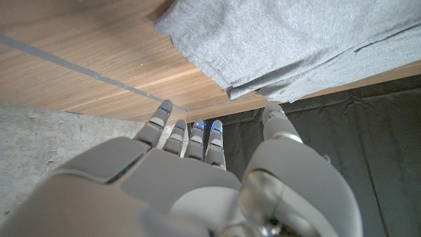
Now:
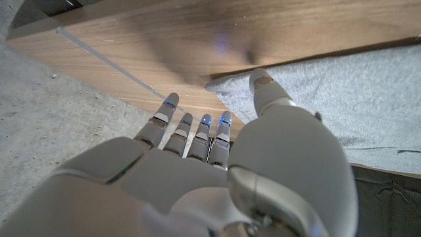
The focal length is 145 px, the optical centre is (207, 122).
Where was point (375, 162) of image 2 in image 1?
[337, 78]
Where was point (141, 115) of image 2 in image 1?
[102, 123]
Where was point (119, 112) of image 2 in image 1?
[72, 128]
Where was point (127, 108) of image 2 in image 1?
[80, 120]
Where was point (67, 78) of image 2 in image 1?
out of view
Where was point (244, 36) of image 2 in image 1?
out of view
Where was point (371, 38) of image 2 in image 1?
out of view
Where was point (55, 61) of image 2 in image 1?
out of view
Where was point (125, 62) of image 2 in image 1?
[37, 34]
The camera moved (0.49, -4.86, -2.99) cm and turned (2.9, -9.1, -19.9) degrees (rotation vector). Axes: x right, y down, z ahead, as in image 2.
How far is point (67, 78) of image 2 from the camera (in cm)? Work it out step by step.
Same point in image 1: out of view, so can't triangulate
Depth ~ 34.6 cm
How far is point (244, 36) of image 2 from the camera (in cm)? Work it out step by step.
Same point in image 1: out of view, so can't triangulate
Depth ~ 12.1 cm
